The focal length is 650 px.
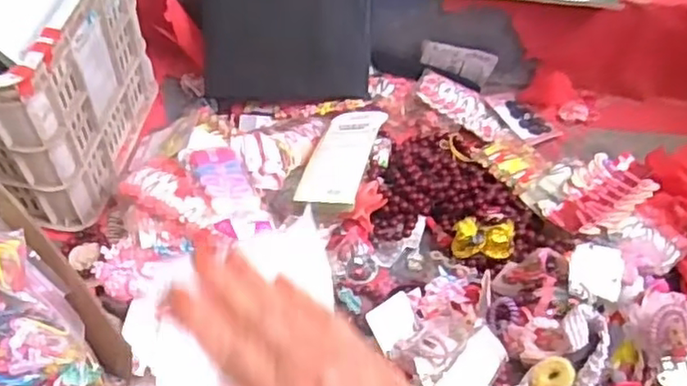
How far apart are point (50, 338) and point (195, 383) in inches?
13.17

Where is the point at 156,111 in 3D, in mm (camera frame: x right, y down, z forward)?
(-325, -137, 1134)

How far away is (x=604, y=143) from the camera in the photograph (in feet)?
3.924

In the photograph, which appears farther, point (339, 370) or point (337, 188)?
point (337, 188)

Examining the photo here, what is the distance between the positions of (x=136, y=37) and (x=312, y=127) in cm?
30.9

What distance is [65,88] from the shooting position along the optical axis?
858 mm

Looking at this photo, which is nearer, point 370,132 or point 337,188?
point 337,188

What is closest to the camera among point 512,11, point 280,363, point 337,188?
point 280,363

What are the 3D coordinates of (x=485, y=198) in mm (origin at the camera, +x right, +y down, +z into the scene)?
(219, 12, 1011)

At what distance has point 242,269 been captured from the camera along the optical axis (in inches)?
13.19

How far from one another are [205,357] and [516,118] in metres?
0.965

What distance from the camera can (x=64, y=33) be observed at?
821mm

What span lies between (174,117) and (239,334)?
2.891ft

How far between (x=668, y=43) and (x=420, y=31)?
1.331 ft

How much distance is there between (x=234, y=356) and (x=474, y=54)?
98.8 centimetres

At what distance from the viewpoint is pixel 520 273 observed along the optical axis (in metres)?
0.894

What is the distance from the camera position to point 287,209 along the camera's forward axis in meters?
0.977

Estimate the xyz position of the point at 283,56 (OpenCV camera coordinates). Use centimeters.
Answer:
(-10.5, -23.0, 115.0)

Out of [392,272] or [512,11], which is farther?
[512,11]

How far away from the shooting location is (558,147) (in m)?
1.167

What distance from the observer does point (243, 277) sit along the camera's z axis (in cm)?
33.2

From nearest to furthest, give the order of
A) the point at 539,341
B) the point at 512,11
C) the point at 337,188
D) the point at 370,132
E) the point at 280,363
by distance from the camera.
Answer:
the point at 280,363
the point at 539,341
the point at 337,188
the point at 370,132
the point at 512,11

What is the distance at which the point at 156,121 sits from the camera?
112.1 centimetres
